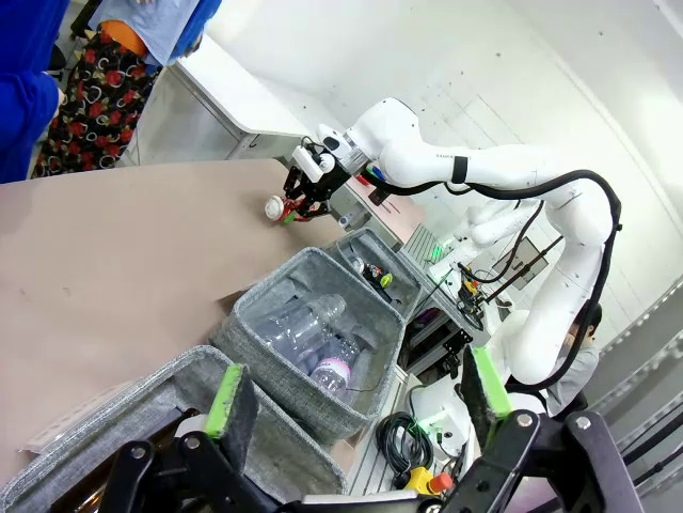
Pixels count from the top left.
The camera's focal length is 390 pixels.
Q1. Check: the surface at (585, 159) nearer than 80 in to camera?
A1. No.

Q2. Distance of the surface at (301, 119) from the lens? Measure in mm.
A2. 2148

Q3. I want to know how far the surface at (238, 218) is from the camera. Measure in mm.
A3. 740

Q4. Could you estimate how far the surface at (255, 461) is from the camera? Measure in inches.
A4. 15.5

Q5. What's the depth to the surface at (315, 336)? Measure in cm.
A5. 64.9

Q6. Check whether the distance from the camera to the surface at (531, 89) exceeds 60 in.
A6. Yes.

